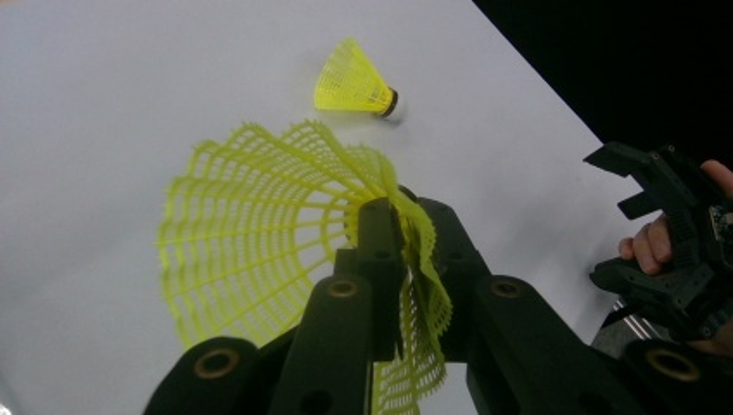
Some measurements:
- estimated depth of pixel [600, 19]: 0.540m.
- estimated depth of pixel [576, 236]: 0.389m.
- estimated depth of pixel [125, 123]: 0.272m.
- estimated depth of pixel [465, 159]: 0.376m.
- estimated depth of pixel [130, 287]: 0.234m.
